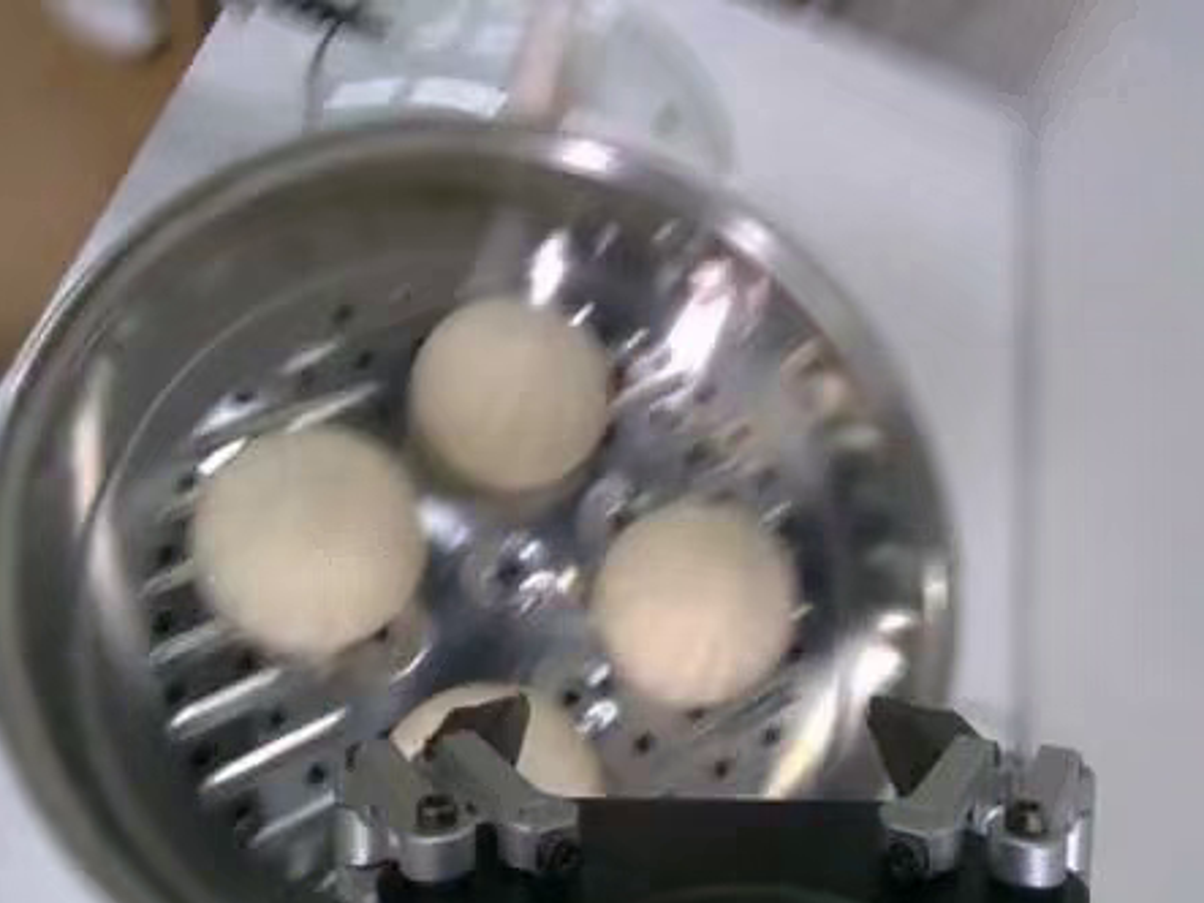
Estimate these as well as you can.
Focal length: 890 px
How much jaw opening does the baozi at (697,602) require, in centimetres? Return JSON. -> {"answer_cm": 7.7}
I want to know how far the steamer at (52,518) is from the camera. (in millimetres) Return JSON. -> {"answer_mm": 267}
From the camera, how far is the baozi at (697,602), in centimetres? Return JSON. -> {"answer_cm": 30.5}
